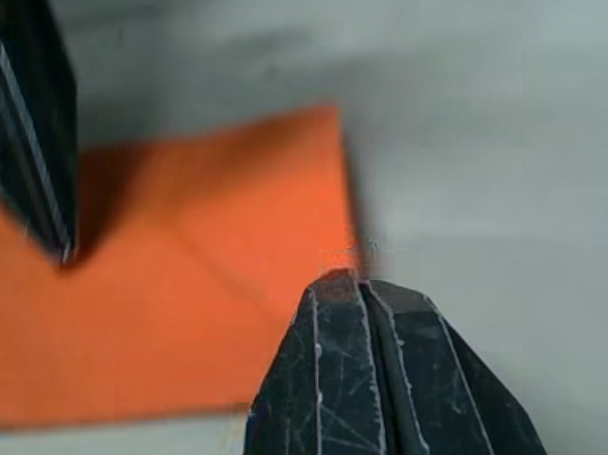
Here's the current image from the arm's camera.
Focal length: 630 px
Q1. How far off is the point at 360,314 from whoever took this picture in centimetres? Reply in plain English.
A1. Looking through the camera, the point at 360,314 is about 7.7 centimeters away.

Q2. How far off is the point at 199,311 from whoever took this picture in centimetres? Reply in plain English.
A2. Looking through the camera, the point at 199,311 is about 11.9 centimeters away.

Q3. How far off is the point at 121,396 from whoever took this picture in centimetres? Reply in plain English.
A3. Looking through the camera, the point at 121,396 is about 10.8 centimeters away.

